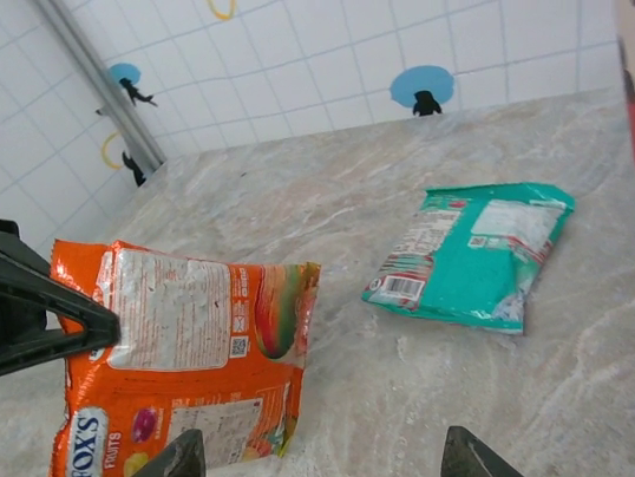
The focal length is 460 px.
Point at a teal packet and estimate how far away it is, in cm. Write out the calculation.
Location: (471, 254)
Edges: (413, 224), (536, 276)
Size in pixels = √((536 - 413)² + (276 - 224)²) = 134 px
True size ≈ 11.3 cm
Distance = focal length · true size / size in pixels = 460 · 11.3 / 134 = 38.8 cm
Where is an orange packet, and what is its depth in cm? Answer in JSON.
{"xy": [207, 357], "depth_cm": 24.5}
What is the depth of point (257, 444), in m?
0.287
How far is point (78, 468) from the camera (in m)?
0.214
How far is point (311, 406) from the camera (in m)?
0.358
